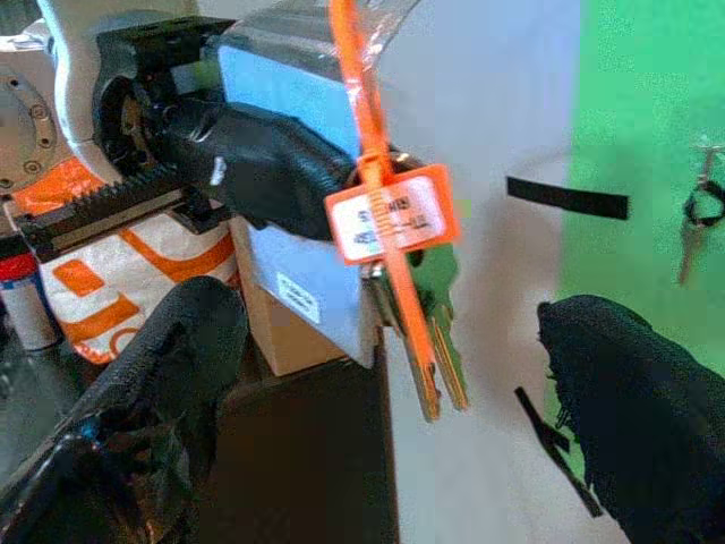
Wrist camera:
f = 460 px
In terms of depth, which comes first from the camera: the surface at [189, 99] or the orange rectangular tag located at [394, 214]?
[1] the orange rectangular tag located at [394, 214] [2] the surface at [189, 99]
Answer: [1]
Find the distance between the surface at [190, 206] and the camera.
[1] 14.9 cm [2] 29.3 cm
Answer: [1]
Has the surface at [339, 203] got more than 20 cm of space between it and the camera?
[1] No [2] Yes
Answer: [1]
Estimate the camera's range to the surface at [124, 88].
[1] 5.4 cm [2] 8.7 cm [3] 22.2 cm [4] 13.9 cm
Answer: [4]
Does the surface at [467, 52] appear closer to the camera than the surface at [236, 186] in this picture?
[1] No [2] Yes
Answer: [1]
